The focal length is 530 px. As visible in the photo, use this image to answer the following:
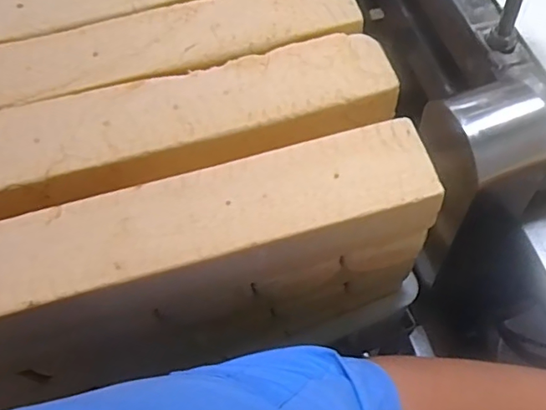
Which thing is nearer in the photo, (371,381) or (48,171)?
(371,381)

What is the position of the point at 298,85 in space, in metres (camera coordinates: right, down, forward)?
(0.023, -0.095, 0.437)

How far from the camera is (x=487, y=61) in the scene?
540 mm

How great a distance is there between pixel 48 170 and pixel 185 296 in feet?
0.45

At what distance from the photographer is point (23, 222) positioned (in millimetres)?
395

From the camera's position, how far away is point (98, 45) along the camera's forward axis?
1.583ft

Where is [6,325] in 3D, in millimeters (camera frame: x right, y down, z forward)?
(-174, 80, 369)

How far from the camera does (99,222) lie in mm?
387

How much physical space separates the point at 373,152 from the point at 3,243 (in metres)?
0.27

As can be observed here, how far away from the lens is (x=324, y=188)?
15.29 inches

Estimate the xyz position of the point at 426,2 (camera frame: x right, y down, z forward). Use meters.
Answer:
(0.198, -0.257, 0.678)

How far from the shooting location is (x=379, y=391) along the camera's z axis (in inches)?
13.55

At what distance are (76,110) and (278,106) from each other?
0.16m

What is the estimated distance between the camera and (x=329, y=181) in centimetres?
39.2

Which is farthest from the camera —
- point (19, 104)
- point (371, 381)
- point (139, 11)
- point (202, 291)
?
point (139, 11)

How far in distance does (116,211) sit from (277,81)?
16.3 cm

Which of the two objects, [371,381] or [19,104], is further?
[19,104]

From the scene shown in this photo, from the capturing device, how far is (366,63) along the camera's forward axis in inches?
17.60

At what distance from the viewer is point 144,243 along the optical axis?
37.7 cm

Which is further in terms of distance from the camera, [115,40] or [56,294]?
[115,40]

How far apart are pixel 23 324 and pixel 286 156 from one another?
21.6 centimetres

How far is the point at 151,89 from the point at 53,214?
131 mm

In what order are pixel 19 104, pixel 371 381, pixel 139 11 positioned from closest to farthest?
pixel 371 381
pixel 19 104
pixel 139 11
